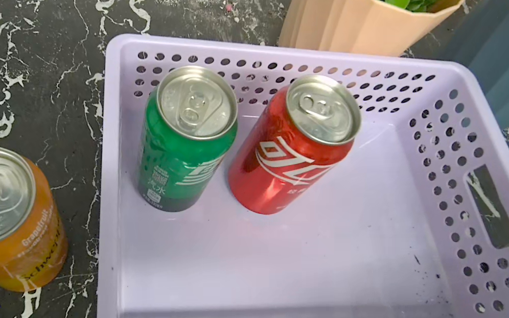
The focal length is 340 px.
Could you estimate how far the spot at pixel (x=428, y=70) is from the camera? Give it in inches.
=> 15.1 inches
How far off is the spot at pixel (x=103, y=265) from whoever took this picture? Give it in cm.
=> 18.6 centimeters
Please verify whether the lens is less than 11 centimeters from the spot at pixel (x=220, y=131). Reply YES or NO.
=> NO
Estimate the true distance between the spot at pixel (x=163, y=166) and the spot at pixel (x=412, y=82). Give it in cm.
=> 27.1 centimeters
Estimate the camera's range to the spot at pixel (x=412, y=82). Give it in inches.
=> 15.5 inches
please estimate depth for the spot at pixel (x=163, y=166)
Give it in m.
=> 0.233 meters
